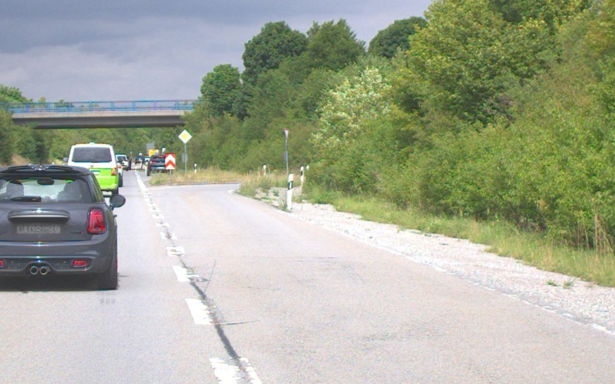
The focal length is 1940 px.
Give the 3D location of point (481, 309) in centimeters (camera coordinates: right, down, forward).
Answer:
(178, 119, 1998)

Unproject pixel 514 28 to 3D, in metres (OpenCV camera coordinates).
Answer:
(5.90, -4.64, 55.61)

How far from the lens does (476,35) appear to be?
187 feet

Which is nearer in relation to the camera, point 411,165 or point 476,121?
point 476,121

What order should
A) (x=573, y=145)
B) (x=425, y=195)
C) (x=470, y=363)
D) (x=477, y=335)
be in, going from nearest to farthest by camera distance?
1. (x=470, y=363)
2. (x=477, y=335)
3. (x=573, y=145)
4. (x=425, y=195)

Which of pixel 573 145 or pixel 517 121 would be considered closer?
pixel 573 145

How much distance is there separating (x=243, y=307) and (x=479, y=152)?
27164 millimetres

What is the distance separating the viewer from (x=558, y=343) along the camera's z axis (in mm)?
16112

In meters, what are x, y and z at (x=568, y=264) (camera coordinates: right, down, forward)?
(3.95, 1.10, 29.61)

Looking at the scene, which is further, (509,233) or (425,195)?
(425,195)

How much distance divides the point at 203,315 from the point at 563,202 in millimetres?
17562

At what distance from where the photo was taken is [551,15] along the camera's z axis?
55652mm

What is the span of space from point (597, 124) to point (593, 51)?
1165 cm

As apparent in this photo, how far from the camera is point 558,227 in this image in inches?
1500

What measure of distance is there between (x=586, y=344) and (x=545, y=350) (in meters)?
0.61

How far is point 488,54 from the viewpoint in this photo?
181ft

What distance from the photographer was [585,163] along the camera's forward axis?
34.3m

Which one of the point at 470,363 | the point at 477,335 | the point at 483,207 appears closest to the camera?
the point at 470,363

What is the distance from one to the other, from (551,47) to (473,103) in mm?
3479

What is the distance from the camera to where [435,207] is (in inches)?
2068

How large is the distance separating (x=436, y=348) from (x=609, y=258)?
14931mm

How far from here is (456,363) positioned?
1451 cm

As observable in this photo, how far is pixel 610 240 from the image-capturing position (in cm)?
3209
